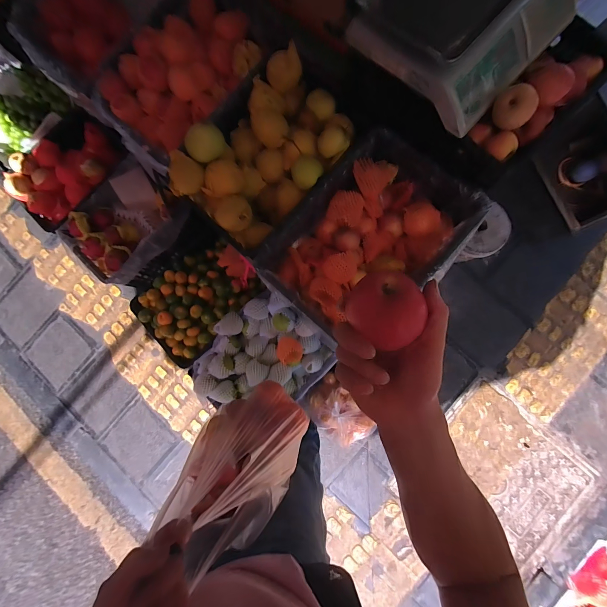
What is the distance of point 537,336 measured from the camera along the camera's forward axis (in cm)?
129.5

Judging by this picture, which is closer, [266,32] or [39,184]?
[266,32]

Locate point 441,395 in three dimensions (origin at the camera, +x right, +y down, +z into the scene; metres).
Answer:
(0.591, 0.394, 1.265)

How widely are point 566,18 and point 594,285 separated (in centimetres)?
116.2

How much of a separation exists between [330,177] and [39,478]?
208.6cm

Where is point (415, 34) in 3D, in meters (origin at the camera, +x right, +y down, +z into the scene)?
(0.206, -0.493, 0.542)

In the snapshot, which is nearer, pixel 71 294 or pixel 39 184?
pixel 39 184

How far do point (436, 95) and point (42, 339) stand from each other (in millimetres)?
1866

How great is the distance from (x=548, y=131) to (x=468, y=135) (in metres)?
1.134

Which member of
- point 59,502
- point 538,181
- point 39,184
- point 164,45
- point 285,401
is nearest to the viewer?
point 285,401

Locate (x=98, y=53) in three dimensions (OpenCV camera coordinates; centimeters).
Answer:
(-60.4, -73.6, 87.1)

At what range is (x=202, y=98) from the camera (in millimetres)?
802

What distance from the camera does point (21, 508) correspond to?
1.570m

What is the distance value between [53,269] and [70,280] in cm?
10.2

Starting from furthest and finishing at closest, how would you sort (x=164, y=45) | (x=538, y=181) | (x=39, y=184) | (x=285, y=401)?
(x=538, y=181) > (x=39, y=184) > (x=164, y=45) > (x=285, y=401)

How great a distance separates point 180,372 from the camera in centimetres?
139.2

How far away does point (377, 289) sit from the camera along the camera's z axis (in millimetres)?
261

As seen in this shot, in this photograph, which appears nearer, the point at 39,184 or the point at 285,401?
the point at 285,401

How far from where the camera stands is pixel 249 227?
80.9cm

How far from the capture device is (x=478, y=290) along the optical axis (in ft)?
4.375

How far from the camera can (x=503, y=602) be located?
0.293 meters

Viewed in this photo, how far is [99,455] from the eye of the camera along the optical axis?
4.583 feet

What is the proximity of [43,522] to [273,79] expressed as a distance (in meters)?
2.295
